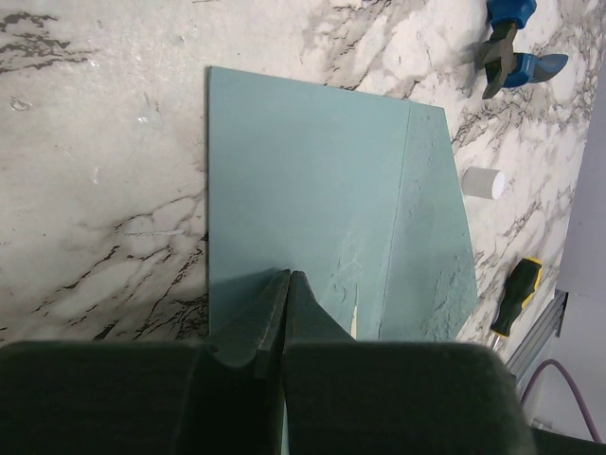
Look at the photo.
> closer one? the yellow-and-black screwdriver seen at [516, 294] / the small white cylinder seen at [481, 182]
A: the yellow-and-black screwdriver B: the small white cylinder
B
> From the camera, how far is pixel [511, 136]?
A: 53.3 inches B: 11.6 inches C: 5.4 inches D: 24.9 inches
B
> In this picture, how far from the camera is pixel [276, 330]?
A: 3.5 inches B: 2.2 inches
A
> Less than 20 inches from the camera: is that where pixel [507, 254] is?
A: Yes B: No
A
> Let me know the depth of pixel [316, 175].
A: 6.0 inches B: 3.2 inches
A
